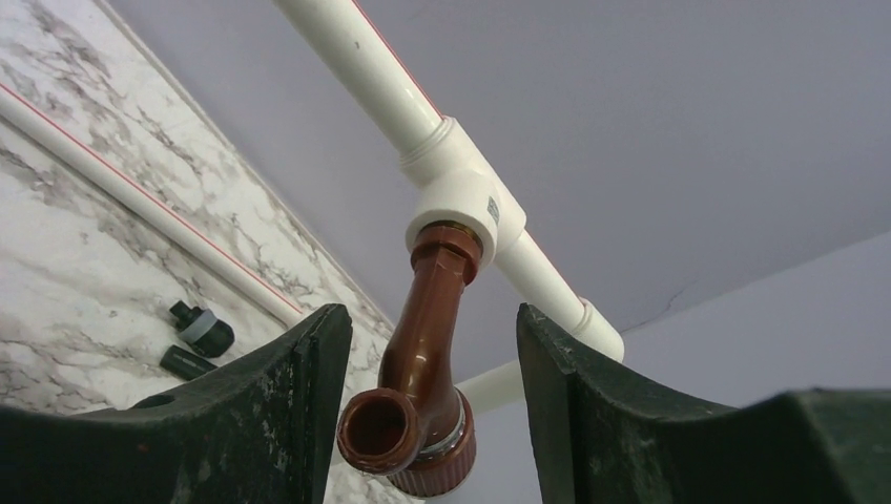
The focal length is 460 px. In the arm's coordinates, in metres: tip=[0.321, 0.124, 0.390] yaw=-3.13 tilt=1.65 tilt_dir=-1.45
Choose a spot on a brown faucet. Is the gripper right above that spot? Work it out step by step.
Brown faucet: at (407, 438)
Going straight down, the gripper lands at: (430, 313)
Gap right in the picture ≈ -0.011 m
Gap up in the picture ≈ -0.047 m
Picture right, in the arm's axes = (cos(yaw), sin(yaw)) = (cos(-3.13), sin(-3.13)) = (-1.000, -0.012)
Picture up, in the arm's axes = (-sin(yaw), cos(yaw)) = (0.012, -1.000)
Move = gap right × picture right + gap up × picture up = -0.011 × (-1.000, -0.012) + (-0.047) × (0.012, -1.000) = (0.010, 0.047) m
New position = tip + move = (0.321, 0.124) + (0.010, 0.047) = (0.331, 0.171) m
Length of the move = √(0.010² + 0.047²) = 0.048 m
Lined up (within 0.02 m)? 0.048 ≥ 0.02, so no
